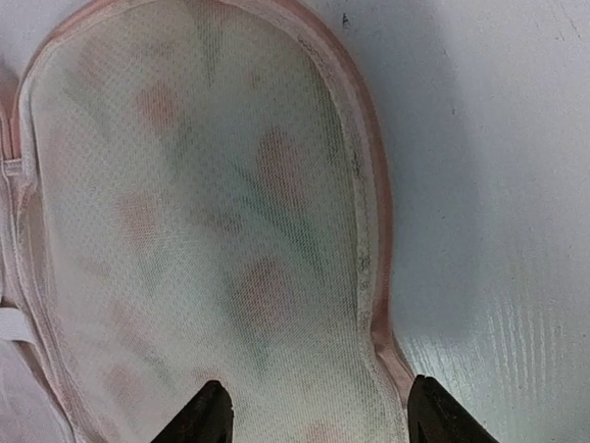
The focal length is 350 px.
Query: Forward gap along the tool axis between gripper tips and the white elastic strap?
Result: 46 millimeters.
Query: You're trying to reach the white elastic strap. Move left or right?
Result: Left.
